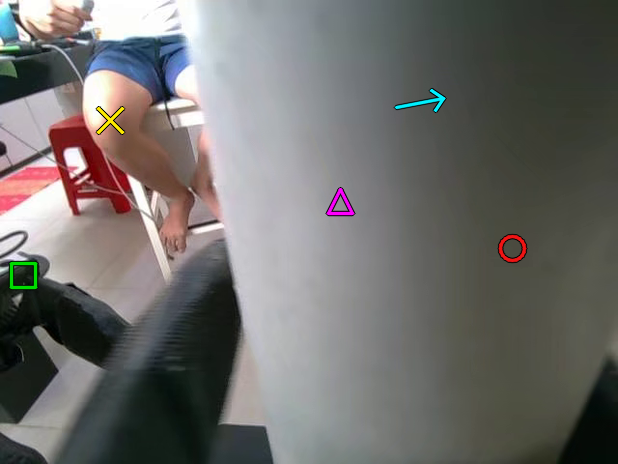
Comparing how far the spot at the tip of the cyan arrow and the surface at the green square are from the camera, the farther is the surface at the green square.
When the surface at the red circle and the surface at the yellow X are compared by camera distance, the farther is the surface at the yellow X.
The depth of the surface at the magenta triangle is 2.0 inches.
